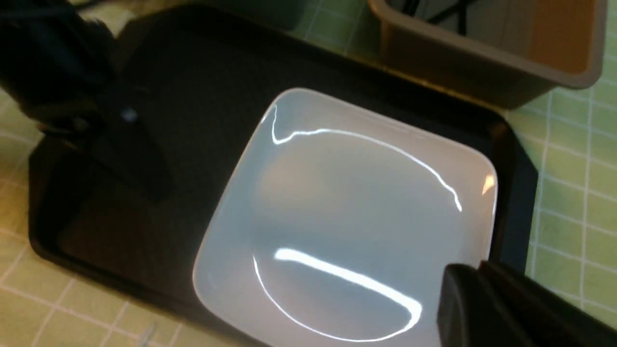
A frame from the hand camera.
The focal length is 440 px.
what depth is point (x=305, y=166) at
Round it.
around 43 cm

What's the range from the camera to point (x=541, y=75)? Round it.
around 39 cm

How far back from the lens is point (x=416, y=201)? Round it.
around 42 cm

